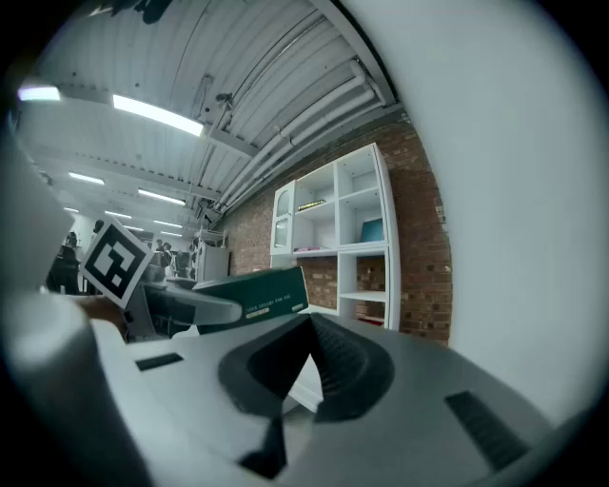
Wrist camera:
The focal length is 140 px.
**How far does the pack at (257, 295) lie from the point of view of this shot in centimeters?**
17.5

**Using depth, how far is the spot at (422, 278) from the pack at (257, 295) in centimeters?**
95.5

**What distance is the spot at (339, 268) from the camera at in centimeters?**
79.3

**How far away does the spot at (422, 278) sit from the point where this was shot in centimeters?**
72.6

**Give the depth of the spot at (401, 211) relative to the camera. (Unit: centimeters)**
87.3

**How far from the camera would you say the spot at (372, 190) is in centimeters?**
73.3

**How far away does the spot at (343, 305) sit from the point where this was shot in centimeters?**
76.9

